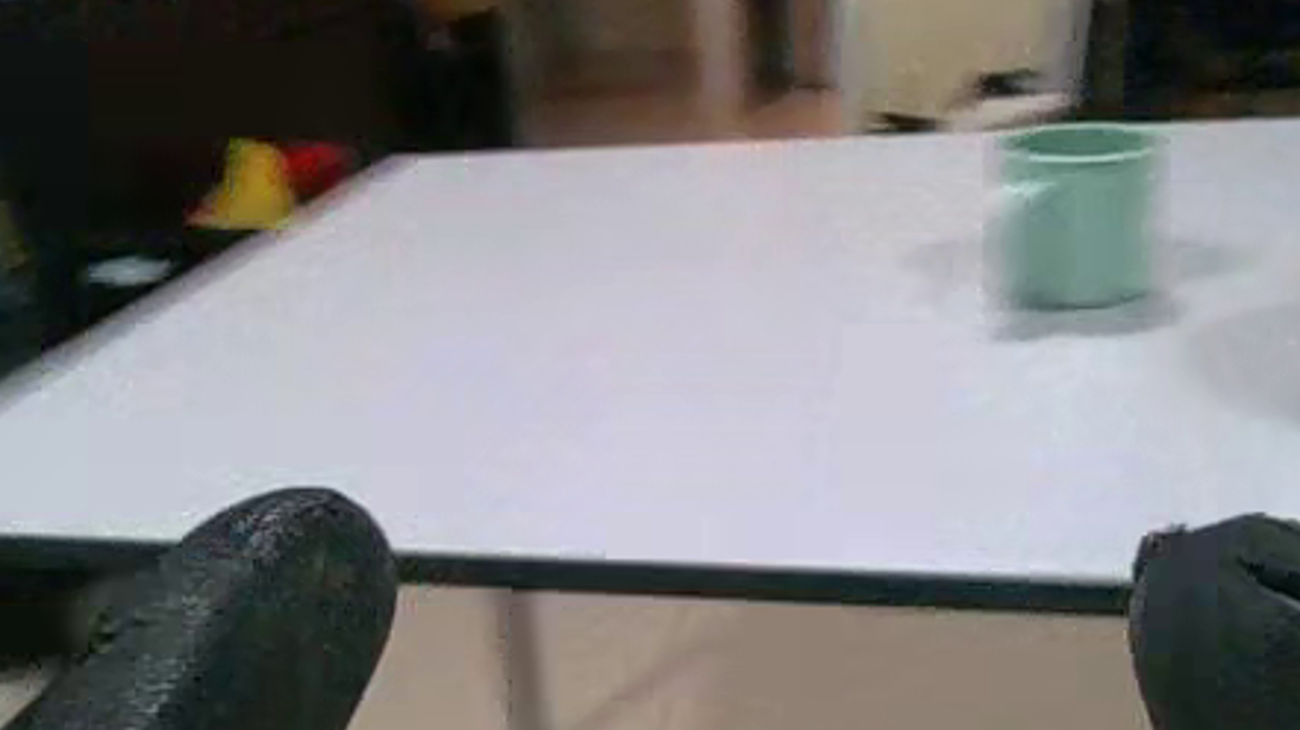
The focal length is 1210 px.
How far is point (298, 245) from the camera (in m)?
0.818
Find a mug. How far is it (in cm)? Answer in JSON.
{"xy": [1075, 201], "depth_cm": 55.3}
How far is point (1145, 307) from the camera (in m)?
0.570
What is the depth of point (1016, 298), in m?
0.592
